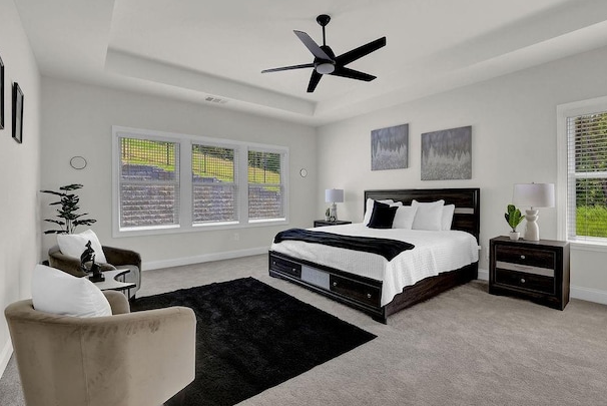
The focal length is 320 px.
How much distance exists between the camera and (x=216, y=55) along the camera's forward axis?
13.4ft

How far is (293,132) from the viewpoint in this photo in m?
6.70

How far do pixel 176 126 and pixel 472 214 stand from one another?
472 cm

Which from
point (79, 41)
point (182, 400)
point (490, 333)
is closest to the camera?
point (182, 400)

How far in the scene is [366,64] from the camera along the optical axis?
441 centimetres

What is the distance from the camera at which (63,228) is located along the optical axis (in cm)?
424

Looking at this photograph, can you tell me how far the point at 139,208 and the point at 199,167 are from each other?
1.15 metres

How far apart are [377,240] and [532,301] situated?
1811 millimetres

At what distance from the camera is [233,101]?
17.0ft

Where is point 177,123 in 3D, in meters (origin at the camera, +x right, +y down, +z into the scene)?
(-2.05, -1.30, 5.22)

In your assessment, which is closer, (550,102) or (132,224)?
(550,102)

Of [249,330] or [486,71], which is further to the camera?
[486,71]

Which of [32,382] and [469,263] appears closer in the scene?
[32,382]

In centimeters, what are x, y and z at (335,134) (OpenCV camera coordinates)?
(67, -143, 665)

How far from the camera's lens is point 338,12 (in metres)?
3.12

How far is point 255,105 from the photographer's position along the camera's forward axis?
5389mm

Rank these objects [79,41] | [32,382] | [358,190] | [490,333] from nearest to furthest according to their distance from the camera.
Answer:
1. [32,382]
2. [490,333]
3. [79,41]
4. [358,190]

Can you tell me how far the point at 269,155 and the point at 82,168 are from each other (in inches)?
123

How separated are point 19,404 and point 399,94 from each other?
522 cm

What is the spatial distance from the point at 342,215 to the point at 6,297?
204 inches

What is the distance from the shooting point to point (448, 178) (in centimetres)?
473

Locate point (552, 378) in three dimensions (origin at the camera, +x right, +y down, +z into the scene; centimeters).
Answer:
(161, 113, 202)

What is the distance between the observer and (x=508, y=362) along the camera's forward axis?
2223 mm
